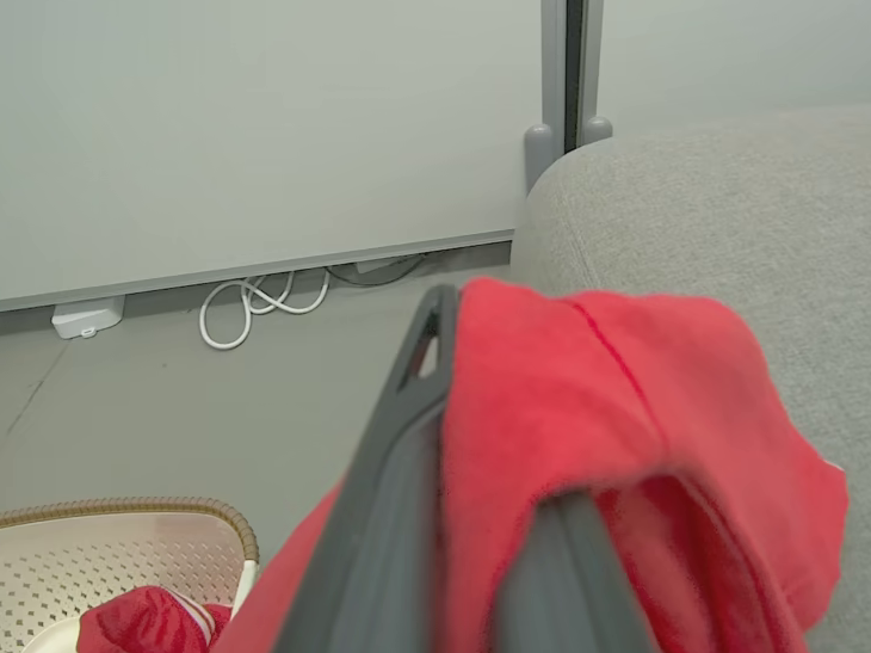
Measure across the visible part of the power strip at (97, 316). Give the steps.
Real span ≈ 10.2 cm
Edges: (53, 324), (122, 313)
Span in pixels = sqrt((122 - 53)^2 + (324 - 313)^2) = 70 px
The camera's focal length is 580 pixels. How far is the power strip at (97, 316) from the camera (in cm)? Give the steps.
Distance from the camera = focal length * real span / span in pixels = 580 * 10.2 / 70 = 84.5 cm
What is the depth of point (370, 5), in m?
0.67
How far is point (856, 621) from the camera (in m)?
0.19
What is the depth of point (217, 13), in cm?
65.4
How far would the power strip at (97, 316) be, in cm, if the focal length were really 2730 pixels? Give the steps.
Distance from the camera = focal length * real span / span in pixels = 2730 * 10.2 / 70 = 397.8 cm
